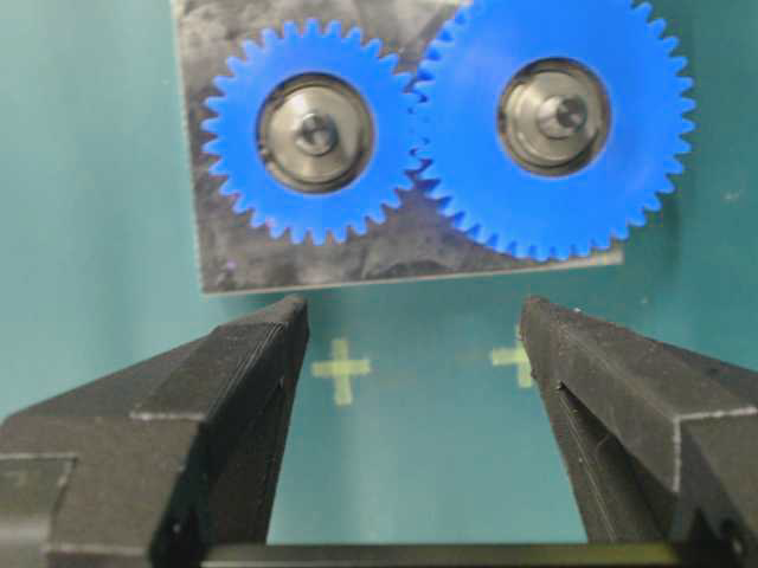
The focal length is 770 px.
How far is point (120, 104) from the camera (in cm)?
27.8
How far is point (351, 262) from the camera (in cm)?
26.8
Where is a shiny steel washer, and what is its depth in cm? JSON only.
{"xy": [314, 121], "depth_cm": 21.0}
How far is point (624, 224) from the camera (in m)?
0.23
